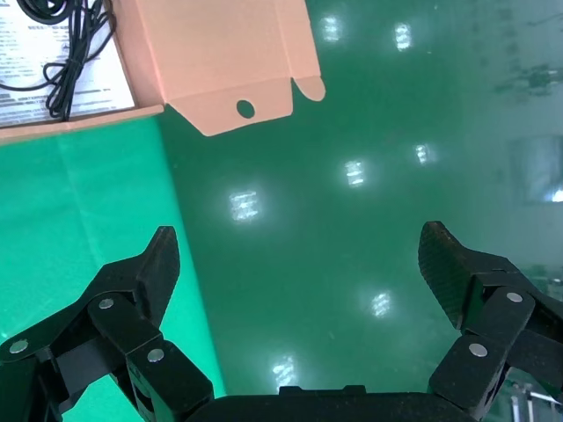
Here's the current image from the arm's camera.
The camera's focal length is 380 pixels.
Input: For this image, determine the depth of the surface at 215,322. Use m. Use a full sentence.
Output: Seen from the camera, the surface at 215,322 lies at a depth of 0.486 metres.
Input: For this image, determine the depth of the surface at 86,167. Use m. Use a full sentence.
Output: Seen from the camera, the surface at 86,167 lies at a depth of 0.381 metres.
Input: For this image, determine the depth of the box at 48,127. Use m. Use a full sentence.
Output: Seen from the camera, the box at 48,127 lies at a depth of 0.312 metres.
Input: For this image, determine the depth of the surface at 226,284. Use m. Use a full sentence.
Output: Seen from the camera, the surface at 226,284 lies at a depth of 0.498 metres.
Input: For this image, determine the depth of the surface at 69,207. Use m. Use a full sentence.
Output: Seen from the camera, the surface at 69,207 lies at a depth of 0.369 metres.
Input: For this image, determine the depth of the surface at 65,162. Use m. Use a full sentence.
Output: Seen from the camera, the surface at 65,162 lies at a depth of 0.368 metres.
